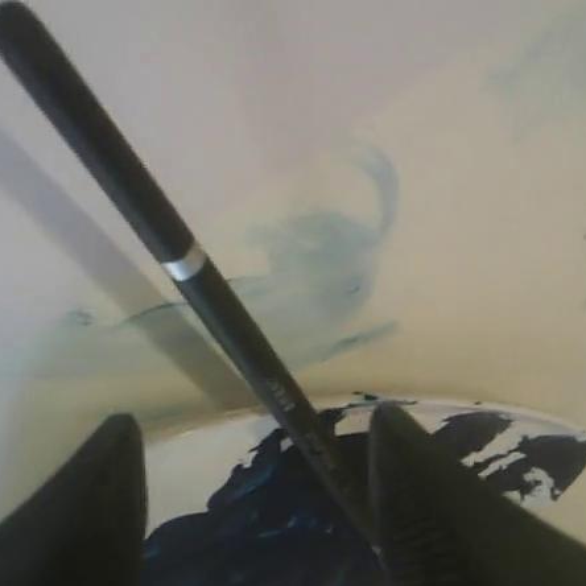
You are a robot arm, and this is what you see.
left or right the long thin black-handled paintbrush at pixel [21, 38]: Left
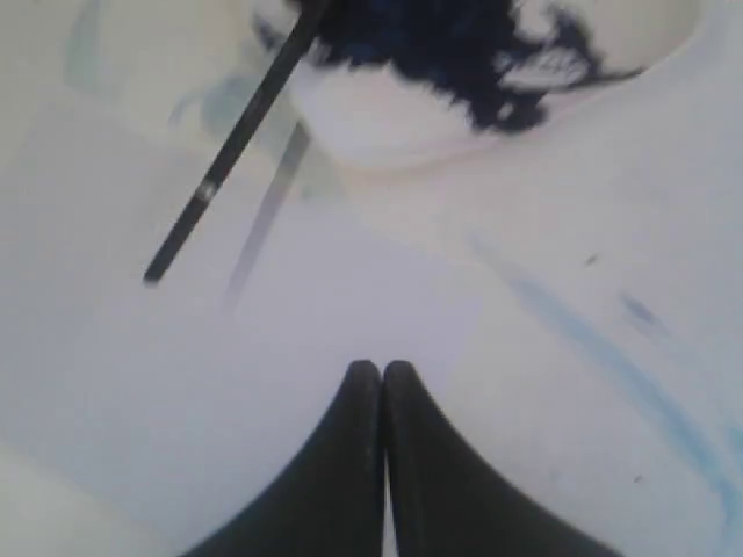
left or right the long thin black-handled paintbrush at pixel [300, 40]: Left
